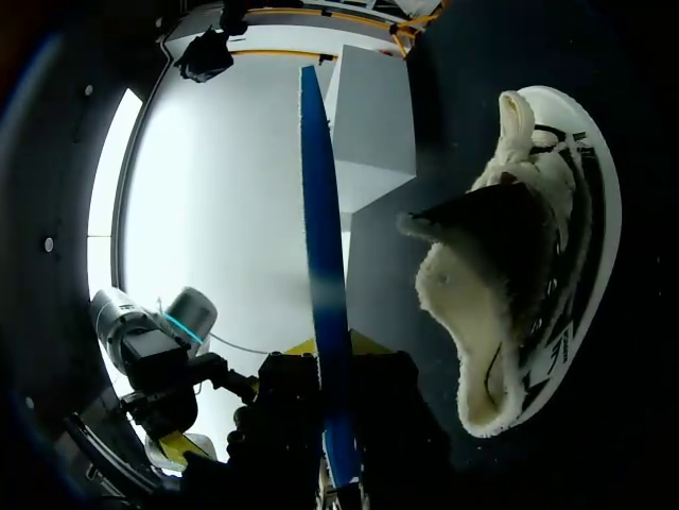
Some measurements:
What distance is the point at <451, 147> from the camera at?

0.8ft

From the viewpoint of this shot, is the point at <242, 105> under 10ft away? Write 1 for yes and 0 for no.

1

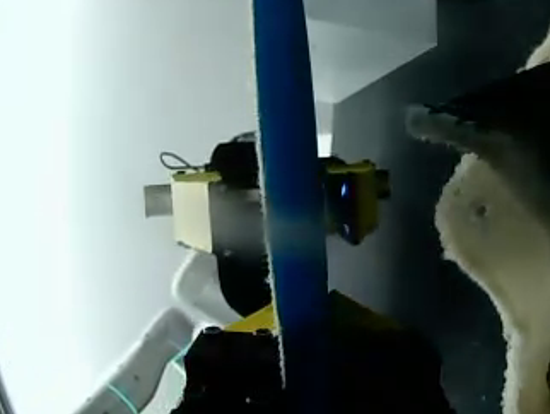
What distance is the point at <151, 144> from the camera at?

4.9ft

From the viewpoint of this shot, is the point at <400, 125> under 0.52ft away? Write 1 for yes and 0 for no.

0

